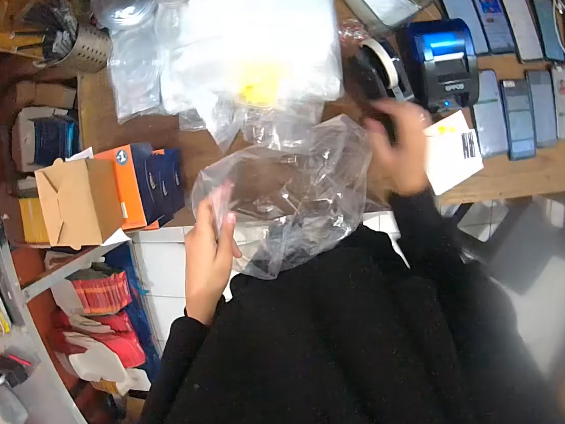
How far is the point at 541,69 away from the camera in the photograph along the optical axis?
1.441ft

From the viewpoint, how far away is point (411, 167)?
356 mm

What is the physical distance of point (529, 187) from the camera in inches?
20.58

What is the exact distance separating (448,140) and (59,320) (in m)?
1.891

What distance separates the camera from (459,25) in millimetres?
385

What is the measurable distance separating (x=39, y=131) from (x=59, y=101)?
0.212 metres

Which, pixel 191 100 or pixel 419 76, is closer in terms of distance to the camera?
pixel 419 76

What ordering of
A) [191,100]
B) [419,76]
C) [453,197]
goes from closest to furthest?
[419,76], [191,100], [453,197]

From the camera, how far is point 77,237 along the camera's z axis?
0.321m

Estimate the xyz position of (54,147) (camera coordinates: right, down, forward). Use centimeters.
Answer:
(-95.7, -25.6, 104.3)

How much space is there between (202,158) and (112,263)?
109.4 cm

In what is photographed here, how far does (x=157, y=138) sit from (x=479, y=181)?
62.0cm

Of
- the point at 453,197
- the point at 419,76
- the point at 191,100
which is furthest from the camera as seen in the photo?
the point at 453,197

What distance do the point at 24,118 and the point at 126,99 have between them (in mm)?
1065

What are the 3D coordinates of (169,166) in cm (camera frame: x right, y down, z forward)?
(-18.7, -7.3, 49.2)

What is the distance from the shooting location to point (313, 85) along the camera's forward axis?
1.566ft

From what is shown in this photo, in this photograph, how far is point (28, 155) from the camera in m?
1.027

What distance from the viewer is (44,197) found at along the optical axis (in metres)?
0.312

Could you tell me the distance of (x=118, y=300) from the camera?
1.274 metres

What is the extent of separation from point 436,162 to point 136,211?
0.455 meters

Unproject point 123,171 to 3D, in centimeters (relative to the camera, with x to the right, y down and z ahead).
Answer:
(-20.9, -5.0, 37.3)

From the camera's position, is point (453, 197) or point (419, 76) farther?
point (453, 197)
